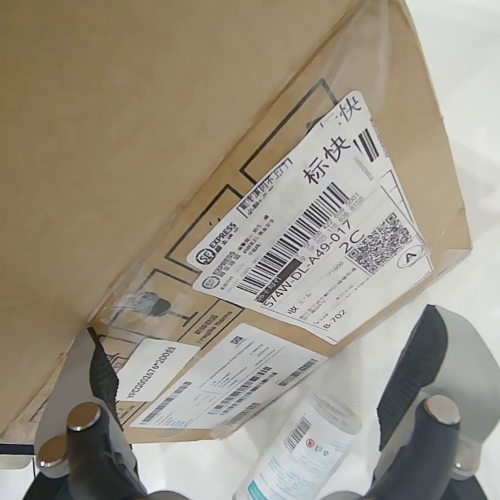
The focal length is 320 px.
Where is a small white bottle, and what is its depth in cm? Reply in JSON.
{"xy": [303, 458], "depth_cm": 19.6}
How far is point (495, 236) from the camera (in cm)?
17.7
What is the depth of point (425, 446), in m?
0.066
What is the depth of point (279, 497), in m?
0.193
